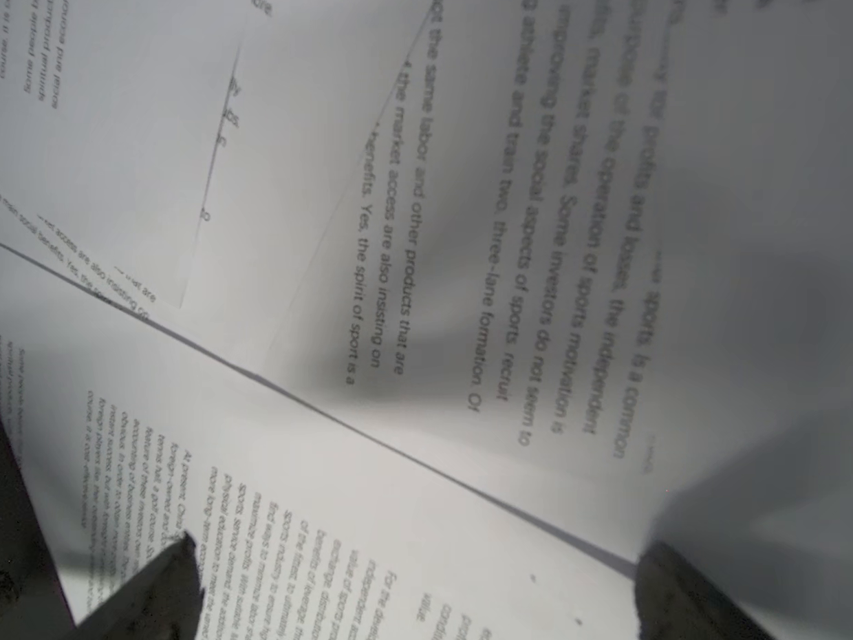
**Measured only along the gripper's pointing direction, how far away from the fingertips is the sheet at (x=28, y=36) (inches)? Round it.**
It's 4in.

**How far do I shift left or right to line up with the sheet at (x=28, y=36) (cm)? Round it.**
From here, 12cm to the left.

